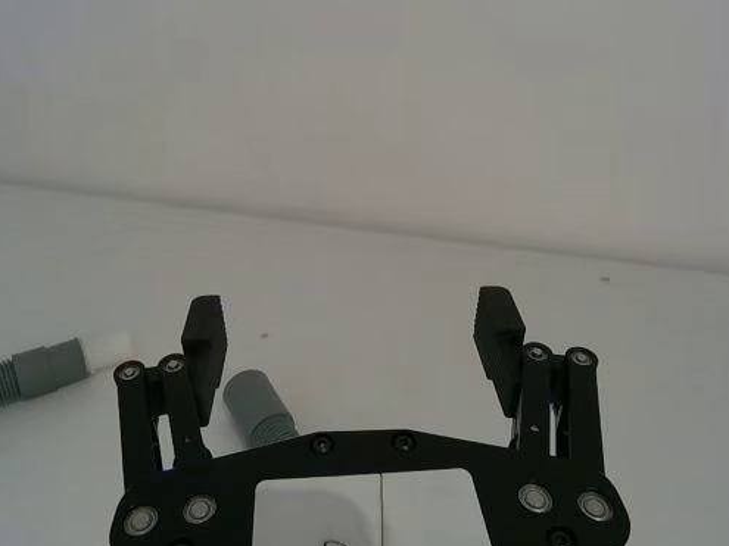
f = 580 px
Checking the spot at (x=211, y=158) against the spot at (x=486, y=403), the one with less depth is the spot at (x=486, y=403).
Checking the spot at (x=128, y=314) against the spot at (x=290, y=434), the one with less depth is the spot at (x=290, y=434).
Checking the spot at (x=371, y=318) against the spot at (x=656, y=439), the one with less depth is the spot at (x=656, y=439).
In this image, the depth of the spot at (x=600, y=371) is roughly 14.4in.
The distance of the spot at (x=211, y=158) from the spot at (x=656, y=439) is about 14.8in.
